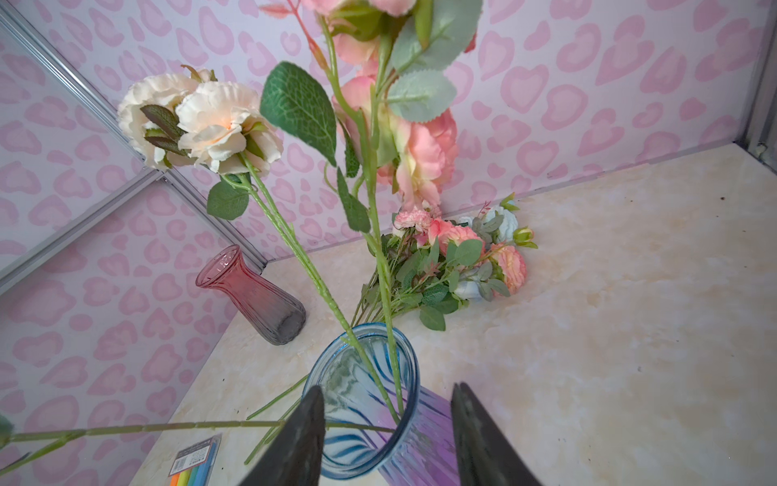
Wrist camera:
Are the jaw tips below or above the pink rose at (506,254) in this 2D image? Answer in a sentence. The jaw tips appear below the pink rose at (506,254) in the 2D image.
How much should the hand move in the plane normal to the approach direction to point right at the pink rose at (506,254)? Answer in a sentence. To line the gripper up with the pink rose at (506,254) in its own frame, it should move 18.3 cm right and 10.8 cm down.
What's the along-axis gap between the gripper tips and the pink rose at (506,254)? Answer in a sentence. Projected onto the approach axis, the distance from the fingertips to the pink rose at (506,254) comes to 29.3 cm.
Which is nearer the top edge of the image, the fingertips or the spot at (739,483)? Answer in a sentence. The fingertips are nearer the top of the image than the spot at (739,483).
